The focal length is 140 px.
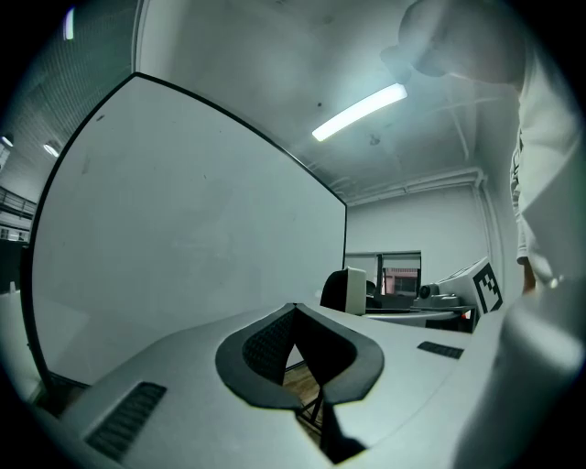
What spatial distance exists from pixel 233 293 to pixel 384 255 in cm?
278.4

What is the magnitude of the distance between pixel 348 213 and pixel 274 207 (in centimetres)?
287.0

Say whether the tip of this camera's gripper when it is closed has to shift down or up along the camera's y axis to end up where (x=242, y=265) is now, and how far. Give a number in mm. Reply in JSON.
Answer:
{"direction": "down", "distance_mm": 32}

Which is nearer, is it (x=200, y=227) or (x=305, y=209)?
(x=200, y=227)

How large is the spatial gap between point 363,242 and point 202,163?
2860mm

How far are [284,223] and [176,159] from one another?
380mm

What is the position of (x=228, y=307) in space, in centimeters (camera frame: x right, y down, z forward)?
(-17.6, 19.6, 32.9)

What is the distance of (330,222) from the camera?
0.711 metres

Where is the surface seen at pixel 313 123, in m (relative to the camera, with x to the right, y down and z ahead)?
(0.330, -1.844, 1.904)

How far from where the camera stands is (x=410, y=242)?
197.8cm

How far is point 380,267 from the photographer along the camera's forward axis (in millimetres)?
2335

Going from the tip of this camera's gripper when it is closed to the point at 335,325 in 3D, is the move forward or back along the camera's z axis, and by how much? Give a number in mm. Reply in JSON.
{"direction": "back", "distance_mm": 37}

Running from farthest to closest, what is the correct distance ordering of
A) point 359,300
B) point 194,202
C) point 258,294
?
point 258,294
point 194,202
point 359,300

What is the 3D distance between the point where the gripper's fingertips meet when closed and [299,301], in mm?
460

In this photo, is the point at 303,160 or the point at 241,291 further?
the point at 303,160

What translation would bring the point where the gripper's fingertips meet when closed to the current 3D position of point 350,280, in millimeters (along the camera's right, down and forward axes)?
(46, -10, 12)

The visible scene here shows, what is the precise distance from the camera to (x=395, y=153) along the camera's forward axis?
6.368ft

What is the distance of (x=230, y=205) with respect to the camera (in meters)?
0.361

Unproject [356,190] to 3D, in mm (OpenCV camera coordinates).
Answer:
(1308, -913, 2653)

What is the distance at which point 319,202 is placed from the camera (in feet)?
2.146

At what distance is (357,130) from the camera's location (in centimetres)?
178.9

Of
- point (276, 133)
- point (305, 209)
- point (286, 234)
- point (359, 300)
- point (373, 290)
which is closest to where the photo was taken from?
point (359, 300)

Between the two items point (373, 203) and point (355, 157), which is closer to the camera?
point (355, 157)

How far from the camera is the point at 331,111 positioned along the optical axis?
1669 mm

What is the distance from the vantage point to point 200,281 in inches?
11.44

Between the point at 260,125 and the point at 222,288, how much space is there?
9.116ft

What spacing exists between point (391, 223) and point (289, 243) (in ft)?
8.474
